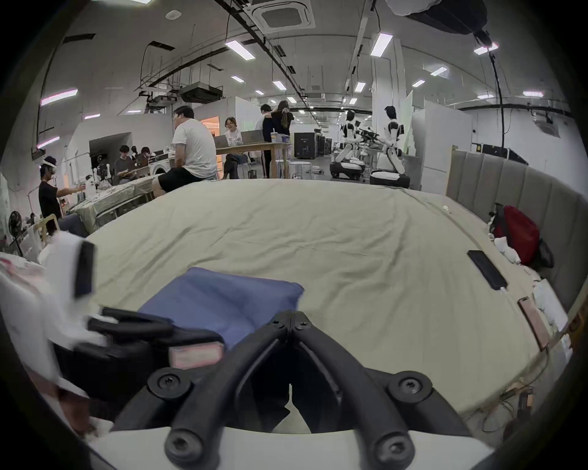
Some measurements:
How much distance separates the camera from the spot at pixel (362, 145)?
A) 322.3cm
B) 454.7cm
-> A
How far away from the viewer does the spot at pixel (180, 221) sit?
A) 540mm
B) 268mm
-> A
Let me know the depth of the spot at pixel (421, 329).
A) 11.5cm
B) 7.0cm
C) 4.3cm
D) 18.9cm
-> D
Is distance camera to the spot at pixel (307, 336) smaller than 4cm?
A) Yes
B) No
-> B
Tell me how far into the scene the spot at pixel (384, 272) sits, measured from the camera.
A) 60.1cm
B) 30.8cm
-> B
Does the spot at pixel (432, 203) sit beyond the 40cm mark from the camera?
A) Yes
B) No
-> A
